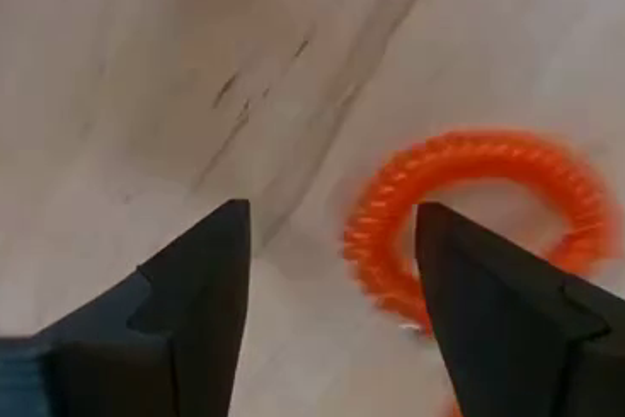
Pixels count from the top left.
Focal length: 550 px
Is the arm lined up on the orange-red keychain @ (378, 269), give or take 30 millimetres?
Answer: Yes
